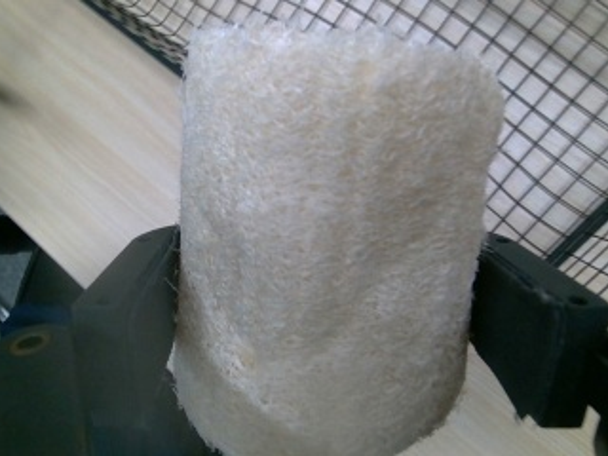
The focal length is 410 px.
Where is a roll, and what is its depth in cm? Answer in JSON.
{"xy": [333, 236], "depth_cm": 6.6}
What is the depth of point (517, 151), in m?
0.21
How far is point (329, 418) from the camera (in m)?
0.07
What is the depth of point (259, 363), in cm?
7.4
